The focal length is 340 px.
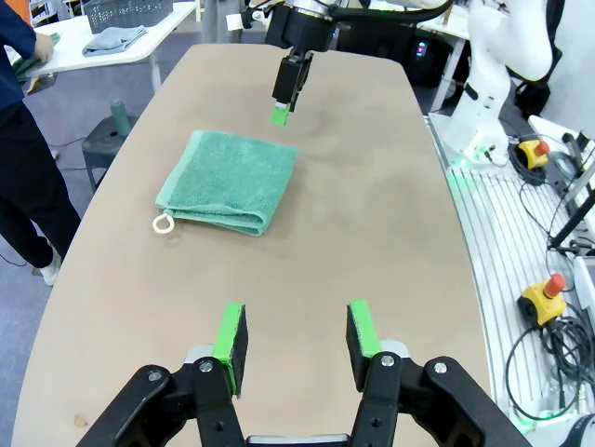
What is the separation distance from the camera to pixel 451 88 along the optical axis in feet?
6.911

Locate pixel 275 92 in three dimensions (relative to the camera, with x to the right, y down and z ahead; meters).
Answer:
(-0.028, -0.190, 0.442)

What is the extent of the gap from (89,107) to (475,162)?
8.329ft

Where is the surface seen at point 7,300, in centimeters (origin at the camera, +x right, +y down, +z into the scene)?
(-141.9, 34.6, 119.6)

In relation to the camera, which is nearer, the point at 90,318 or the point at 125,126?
the point at 90,318

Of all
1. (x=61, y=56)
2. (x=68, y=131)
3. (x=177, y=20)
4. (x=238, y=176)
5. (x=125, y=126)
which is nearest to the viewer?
(x=238, y=176)

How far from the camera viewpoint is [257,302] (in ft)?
1.329

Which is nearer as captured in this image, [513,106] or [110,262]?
[110,262]

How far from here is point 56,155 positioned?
177.3cm

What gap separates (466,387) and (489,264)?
2.155 feet

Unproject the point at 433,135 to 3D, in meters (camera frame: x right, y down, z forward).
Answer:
(0.392, -0.269, 0.882)

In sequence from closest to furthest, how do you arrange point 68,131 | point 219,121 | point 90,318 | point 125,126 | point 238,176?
point 90,318 < point 238,176 < point 219,121 < point 125,126 < point 68,131

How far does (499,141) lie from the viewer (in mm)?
788

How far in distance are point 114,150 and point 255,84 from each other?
82.8 cm

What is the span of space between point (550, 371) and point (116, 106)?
1.605 meters

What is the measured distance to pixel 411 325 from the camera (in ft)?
1.316

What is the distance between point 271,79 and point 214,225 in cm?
43.0

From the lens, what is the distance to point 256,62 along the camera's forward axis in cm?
77.6

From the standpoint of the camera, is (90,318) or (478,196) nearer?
(90,318)

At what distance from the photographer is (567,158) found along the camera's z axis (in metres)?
0.830

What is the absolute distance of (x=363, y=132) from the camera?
2.057 ft

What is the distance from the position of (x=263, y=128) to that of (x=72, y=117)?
2.243 m

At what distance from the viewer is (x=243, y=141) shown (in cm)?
54.6
